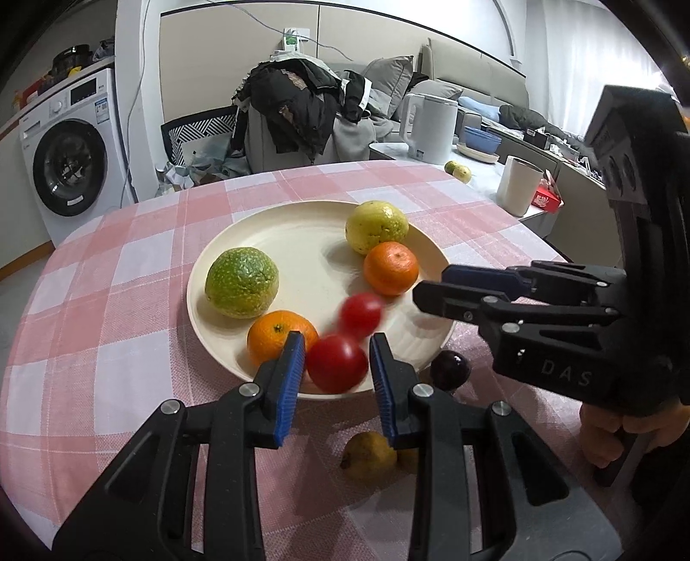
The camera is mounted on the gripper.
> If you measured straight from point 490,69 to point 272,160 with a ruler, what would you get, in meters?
2.736 m
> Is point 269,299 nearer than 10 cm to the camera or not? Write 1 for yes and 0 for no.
0
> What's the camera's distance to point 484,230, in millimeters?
350 mm
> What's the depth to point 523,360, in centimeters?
8.7 cm
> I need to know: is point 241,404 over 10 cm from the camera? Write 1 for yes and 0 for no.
0
